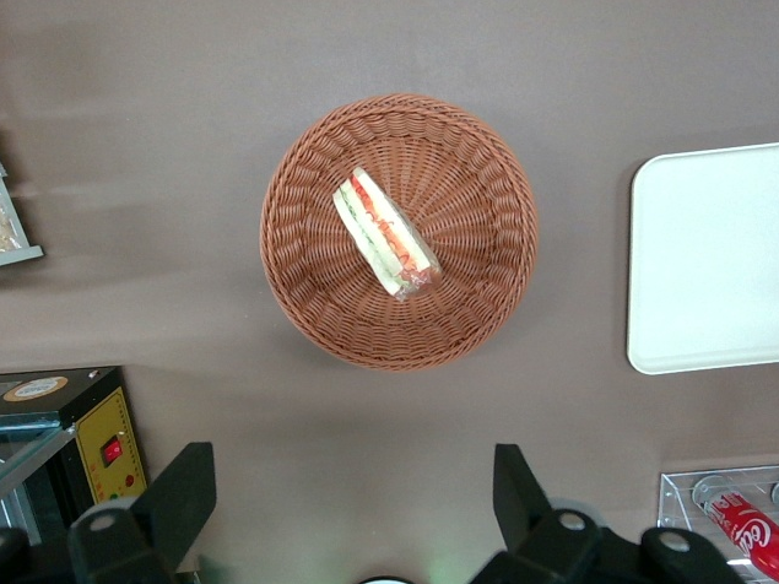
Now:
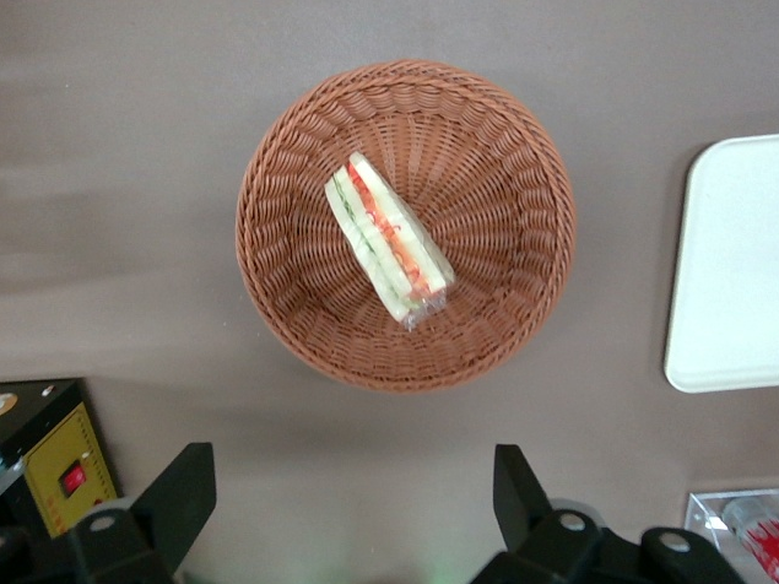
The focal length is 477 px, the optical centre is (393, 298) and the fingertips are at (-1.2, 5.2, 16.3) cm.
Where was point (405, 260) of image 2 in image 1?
[397, 247]
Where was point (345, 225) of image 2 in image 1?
[349, 223]
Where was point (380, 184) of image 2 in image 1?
[378, 190]
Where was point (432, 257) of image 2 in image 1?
[419, 245]
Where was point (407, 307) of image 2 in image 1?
[399, 283]
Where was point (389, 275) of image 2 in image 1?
[384, 259]
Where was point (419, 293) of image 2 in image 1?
[409, 272]
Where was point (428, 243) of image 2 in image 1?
[417, 238]
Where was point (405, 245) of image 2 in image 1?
[397, 236]
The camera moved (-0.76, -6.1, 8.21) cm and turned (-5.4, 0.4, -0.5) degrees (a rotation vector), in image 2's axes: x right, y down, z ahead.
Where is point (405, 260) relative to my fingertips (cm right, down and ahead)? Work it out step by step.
In image 1: (397, 247)
Lens distortion: small
With the camera's turn undone = (397, 247) rotated by (5.4, -0.4, 0.5) degrees = (394, 201)
Parallax in y = 201 − 260 = -59 px
Pixels from centre = 201 − 298 = -97 px
Depth = (focal length × move down − pixels from centre × move ahead) ÷ parallax = (477 × (-6.1) − (-97) × 8.21) ÷ (-59) = (-2909.7 − (-796.37)) ÷ (-59) = -2113.33 ÷ (-59) = 35.8 cm
Right of the camera = (x − centre x) × depth ÷ focal length = (405 − 393) × 35.8 ÷ 477 = 0.9 cm
Down from the camera = (y − centre y) × depth ÷ focal length = (260 − 298) × 35.8 ÷ 477 = -2.9 cm
Offset = (right, down, depth) − fingertips = (0.9, -2.9, 35.8) − (-1.2, 5.2, 16.3) = (2.1, -8.1, 19.5) cm
If I closed now, would that point be between the fingertips? no
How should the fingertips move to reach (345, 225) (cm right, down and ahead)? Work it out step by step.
In image 1: (349, 223)
Lens distortion: small
With the camera's turn undone = (349, 223) rotated by (5.4, -0.4, 0.5) degrees = (346, 176)
Parallax in y = 176 − 225 = -49 px
Pixels from centre = 176 − 298 = -122 px
Depth = (focal length × move down − pixels from centre × move ahead) ÷ parallax = (477 × (-6.1) − (-122) × 8.21) ÷ (-49) = (-2909.7 − (-1001.62)) ÷ (-49) = -1908.08 ÷ (-49) = 38.9 cm
Right of the camera = (x − centre x) × depth ÷ focal length = (345 − 393) × 38.9 ÷ 477 = -3.9 cm
Down from the camera = (y − centre y) × depth ÷ focal length = (225 − 298) × 38.9 ÷ 477 = -6.0 cm
Offset = (right, down, depth) − fingertips = (-3.9, -6.0, 38.9) − (-1.2, 5.2, 16.3) = (-2.7, -11.2, 22.6) cm
If I closed now, would that point be between the fingertips? no
